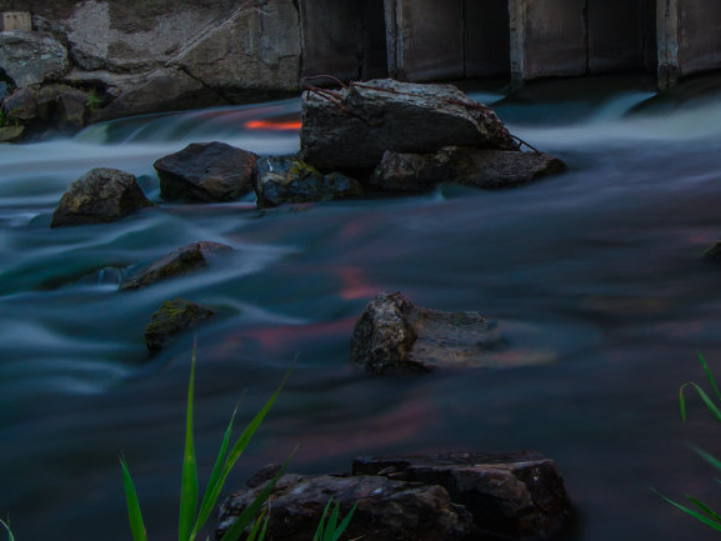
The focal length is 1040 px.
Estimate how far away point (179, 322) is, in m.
4.676
